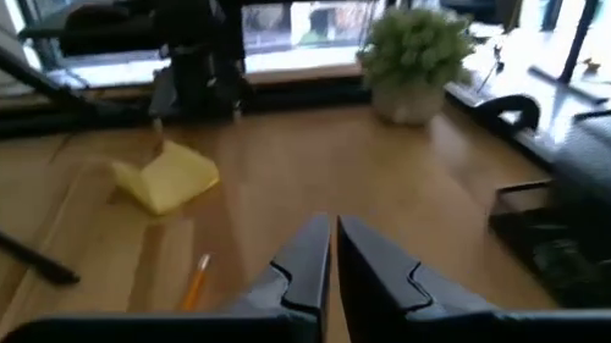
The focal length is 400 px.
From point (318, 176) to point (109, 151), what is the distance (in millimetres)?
259

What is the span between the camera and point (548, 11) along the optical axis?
3.271 m

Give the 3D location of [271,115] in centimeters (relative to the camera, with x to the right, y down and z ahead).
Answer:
(-4.7, -7.9, 55.6)

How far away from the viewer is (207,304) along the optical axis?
11.39 inches

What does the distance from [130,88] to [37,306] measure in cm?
43.3

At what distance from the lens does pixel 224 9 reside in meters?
0.796

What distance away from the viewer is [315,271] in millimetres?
72

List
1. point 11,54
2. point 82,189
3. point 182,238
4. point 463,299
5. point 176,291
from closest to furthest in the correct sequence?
point 463,299, point 176,291, point 182,238, point 82,189, point 11,54

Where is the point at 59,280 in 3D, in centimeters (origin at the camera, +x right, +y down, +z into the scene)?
(-19.2, 8.5, 30.7)

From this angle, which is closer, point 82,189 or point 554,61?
point 82,189

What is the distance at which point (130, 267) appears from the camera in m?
0.320

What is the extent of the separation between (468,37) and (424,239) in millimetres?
274

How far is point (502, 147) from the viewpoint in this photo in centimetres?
47.2

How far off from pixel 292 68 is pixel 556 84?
9.521 feet

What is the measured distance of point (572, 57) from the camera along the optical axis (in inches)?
115.00

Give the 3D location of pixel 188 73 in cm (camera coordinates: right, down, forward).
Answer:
(-15.3, -12.8, 51.4)

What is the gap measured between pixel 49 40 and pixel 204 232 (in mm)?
678

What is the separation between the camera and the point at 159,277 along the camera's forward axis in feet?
1.020

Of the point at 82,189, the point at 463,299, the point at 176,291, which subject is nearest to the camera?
the point at 463,299

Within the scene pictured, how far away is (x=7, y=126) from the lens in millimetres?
516

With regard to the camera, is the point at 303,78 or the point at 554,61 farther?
the point at 554,61

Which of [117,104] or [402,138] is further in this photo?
[117,104]

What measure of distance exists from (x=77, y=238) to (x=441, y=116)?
0.454 metres
